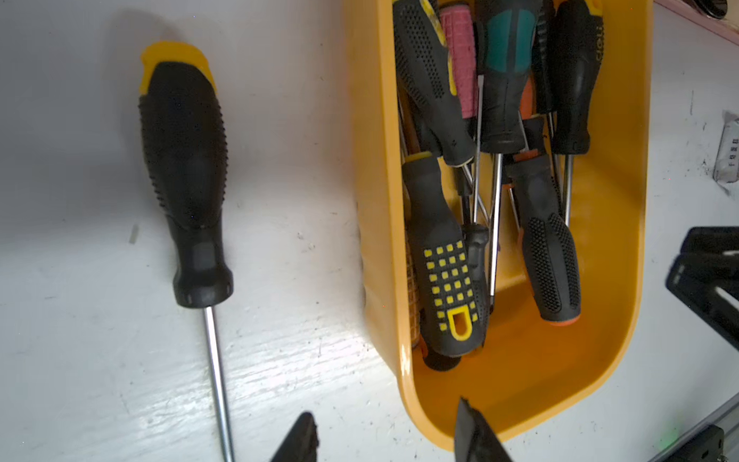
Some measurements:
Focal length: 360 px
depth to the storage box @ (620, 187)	195 mm
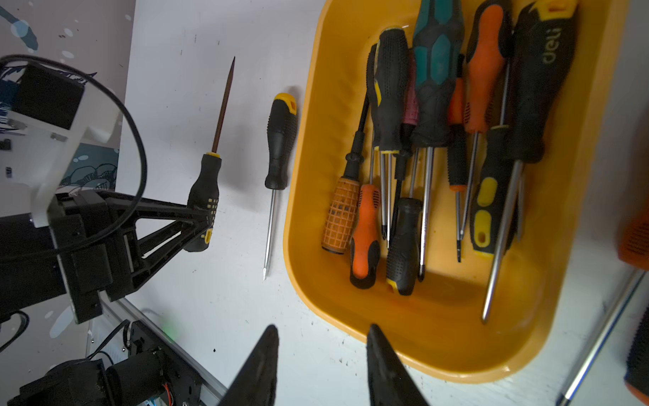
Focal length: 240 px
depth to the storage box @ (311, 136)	192 mm
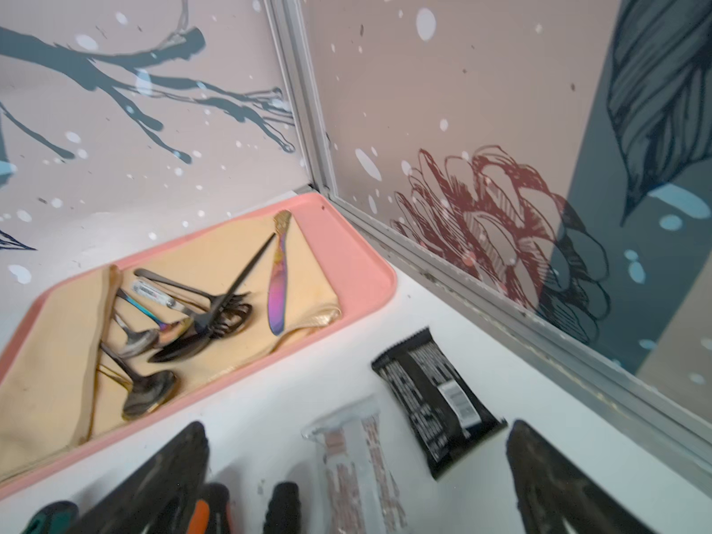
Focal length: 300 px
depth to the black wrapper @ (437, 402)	197 mm
